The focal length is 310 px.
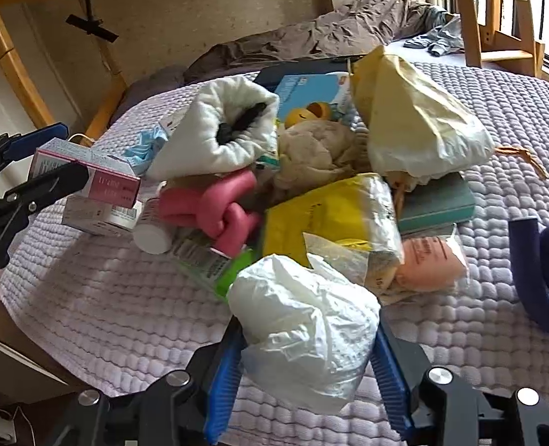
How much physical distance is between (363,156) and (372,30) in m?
1.81

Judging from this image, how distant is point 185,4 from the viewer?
1755 millimetres

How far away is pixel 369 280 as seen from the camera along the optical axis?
0.452ft

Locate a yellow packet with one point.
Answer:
(334,219)

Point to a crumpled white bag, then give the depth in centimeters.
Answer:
[306,330], 8.6 centimeters

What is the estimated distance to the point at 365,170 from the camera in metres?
0.18

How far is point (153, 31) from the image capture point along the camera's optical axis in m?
1.82

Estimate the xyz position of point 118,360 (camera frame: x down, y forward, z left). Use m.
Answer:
(0.087, 0.170, 0.105)

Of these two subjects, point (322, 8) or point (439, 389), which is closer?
point (439, 389)

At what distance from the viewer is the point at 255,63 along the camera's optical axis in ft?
4.54

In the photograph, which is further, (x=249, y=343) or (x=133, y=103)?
(x=133, y=103)

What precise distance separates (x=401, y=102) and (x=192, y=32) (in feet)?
7.62

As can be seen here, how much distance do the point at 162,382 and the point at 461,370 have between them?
12.7 cm

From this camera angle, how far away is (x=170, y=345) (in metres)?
0.17

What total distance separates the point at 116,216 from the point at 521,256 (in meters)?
0.28

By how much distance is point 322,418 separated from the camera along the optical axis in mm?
120

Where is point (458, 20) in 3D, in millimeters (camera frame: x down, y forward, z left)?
(-1137, 1184, -943)

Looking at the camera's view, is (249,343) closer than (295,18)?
Yes

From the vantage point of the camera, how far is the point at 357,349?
0.09 meters
